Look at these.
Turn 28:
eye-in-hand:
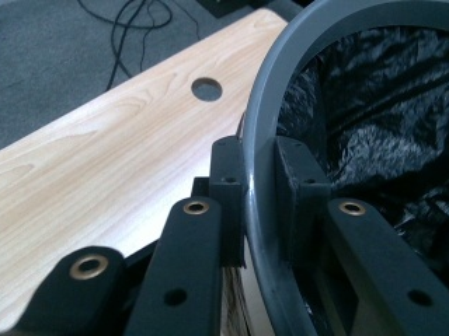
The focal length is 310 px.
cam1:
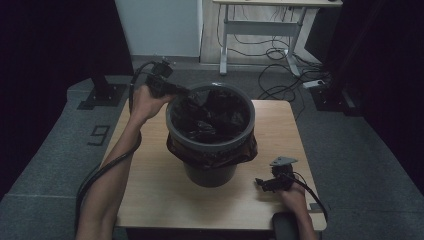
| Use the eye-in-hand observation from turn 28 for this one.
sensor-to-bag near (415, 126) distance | 197 mm |
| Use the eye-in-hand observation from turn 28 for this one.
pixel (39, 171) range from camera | 375 mm |
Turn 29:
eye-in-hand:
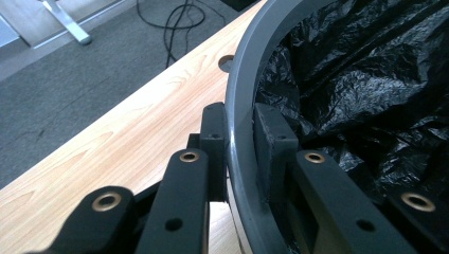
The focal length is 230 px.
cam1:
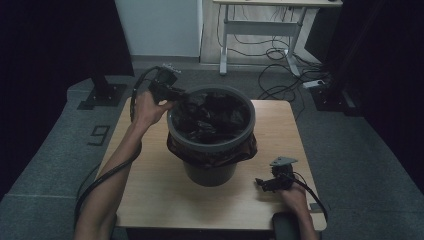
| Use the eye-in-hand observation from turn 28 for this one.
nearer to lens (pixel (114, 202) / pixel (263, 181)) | pixel (263, 181) |
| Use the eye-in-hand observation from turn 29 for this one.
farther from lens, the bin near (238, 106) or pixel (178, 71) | pixel (178, 71) |
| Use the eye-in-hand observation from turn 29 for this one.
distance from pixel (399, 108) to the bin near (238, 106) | 148 mm |
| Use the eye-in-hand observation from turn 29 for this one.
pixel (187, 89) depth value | 445 mm |
